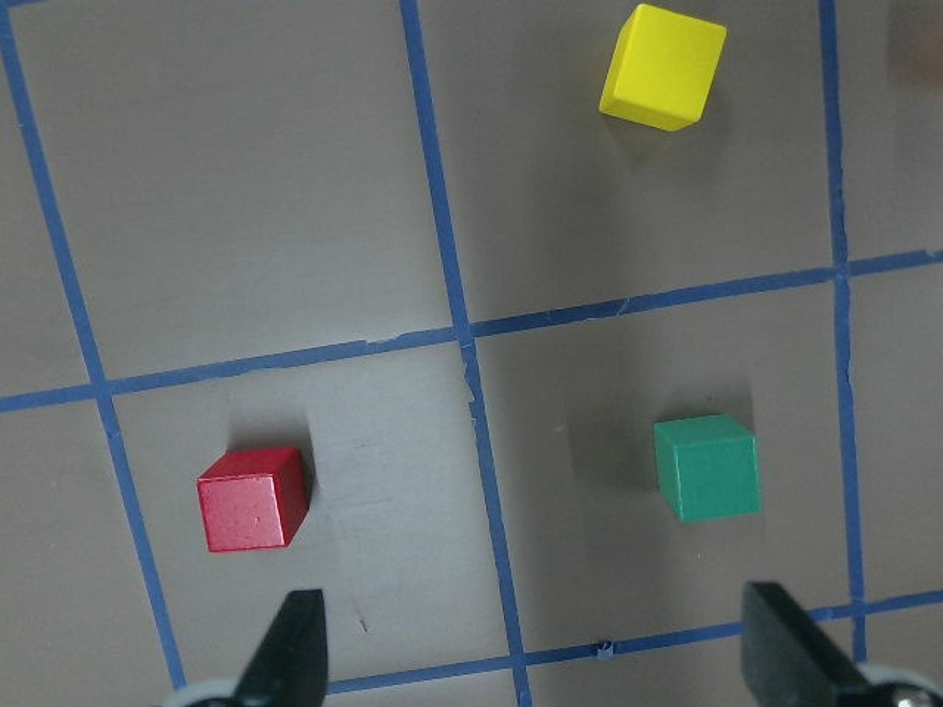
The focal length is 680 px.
Q: If I wanted my jaws lined up with the red block located at (254, 494), how far would I slide sideways?
A: Left 14.6 cm.
Q: Figure out whether the green block located at (705, 455) lies left or right of the hand.
A: Right.
Q: Along the approach axis, how far is the green block located at (705, 455) ahead of the jaws?
A: 24.0 cm.
Q: Advance the TCP 50 cm along its approach direction: would it remain short of the red block located at (254, 494)? (Y/N)
A: N.
